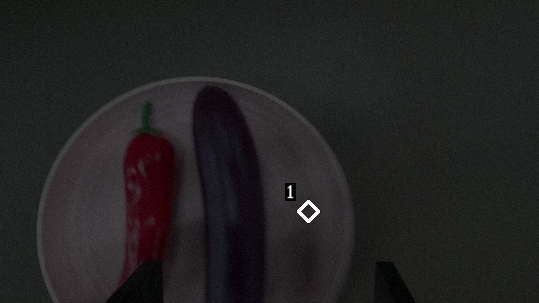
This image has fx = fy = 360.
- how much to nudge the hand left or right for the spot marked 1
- Something like 2.1 cm right.
